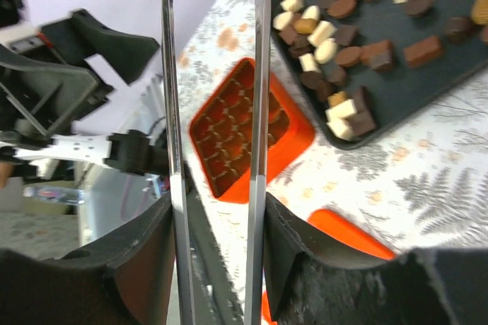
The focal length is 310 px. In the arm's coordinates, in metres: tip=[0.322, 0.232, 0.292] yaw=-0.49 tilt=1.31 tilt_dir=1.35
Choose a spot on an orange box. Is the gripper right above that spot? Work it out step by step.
Orange box: pixel (221, 124)
Spot straight below the gripper: (403, 234)
Offset right in the image ≈ -0.249 m
Offset up in the image ≈ 0.205 m
Image right, in the arm's axes = (cos(yaw), sin(yaw)) = (cos(-0.49), sin(-0.49)) = (0.882, -0.471)
Image up, in the arm's axes = (-sin(yaw), cos(yaw)) = (0.471, 0.882)
Move = offset right × image right + offset up × image up = -0.249 × (0.882, -0.471) + 0.205 × (0.471, 0.882) = (-0.123, 0.298) m
Goal = tip + move = (0.322, 0.232) + (-0.123, 0.298) = (0.199, 0.530) m
Length of the move = √((-0.123)² + 0.298²) = 0.322 m
Lined up (within 0.02 m)? 0.322 ≥ 0.02, so no
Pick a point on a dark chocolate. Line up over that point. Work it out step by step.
Dark chocolate: pixel (346, 33)
Spot straight below the gripper: (403, 234)
Offset right in the image ≈ -0.017 m
Offset up in the image ≈ 0.272 m
Image right, in the arm's axes = (cos(yaw), sin(yaw)) = (cos(-0.49), sin(-0.49)) = (0.882, -0.471)
Image up, in the arm's axes = (-sin(yaw), cos(yaw)) = (0.471, 0.882)
Move = offset right × image right + offset up × image up = -0.017 × (0.882, -0.471) + 0.272 × (0.471, 0.882) = (0.113, 0.248) m
Goal = tip + move = (0.322, 0.232) + (0.113, 0.248) = (0.435, 0.480) m
Length of the move = √(0.113² + 0.248²) = 0.273 m
Lined up already (within 0.02 m)? 0.273 ≥ 0.02, so no
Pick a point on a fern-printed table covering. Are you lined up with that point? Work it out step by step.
Fern-printed table covering: pixel (423, 186)
Spot straight below the gripper: (403, 234)
Offset right in the image ≈ 0.030 m
Offset up in the image ≈ 0.049 m
Image right, in the arm's axes = (cos(yaw), sin(yaw)) = (cos(-0.49), sin(-0.49)) = (0.882, -0.471)
Image up, in the arm's axes = (-sin(yaw), cos(yaw)) = (0.471, 0.882)
Move = offset right × image right + offset up × image up = 0.030 × (0.882, -0.471) + 0.049 × (0.471, 0.882) = (0.050, 0.029) m
Goal = tip + move = (0.322, 0.232) + (0.050, 0.029) = (0.372, 0.261) m
Length of the move = √(0.050² + 0.029²) = 0.058 m
Lined up (within 0.02 m)? 0.058 ≥ 0.02, so no
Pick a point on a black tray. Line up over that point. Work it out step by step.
Black tray: pixel (404, 89)
Spot straight below the gripper: (403, 234)
Offset right in the image ≈ 0.032 m
Offset up in the image ≈ 0.169 m
Image right, in the arm's axes = (cos(yaw), sin(yaw)) = (cos(-0.49), sin(-0.49)) = (0.882, -0.471)
Image up, in the arm's axes = (-sin(yaw), cos(yaw)) = (0.471, 0.882)
Move = offset right × image right + offset up × image up = 0.032 × (0.882, -0.471) + 0.169 × (0.471, 0.882) = (0.108, 0.134) m
Goal = tip + move = (0.322, 0.232) + (0.108, 0.134) = (0.430, 0.366) m
Length of the move = √(0.108² + 0.134²) = 0.172 m
Lined up already (within 0.02 m)? 0.172 ≥ 0.02, so no
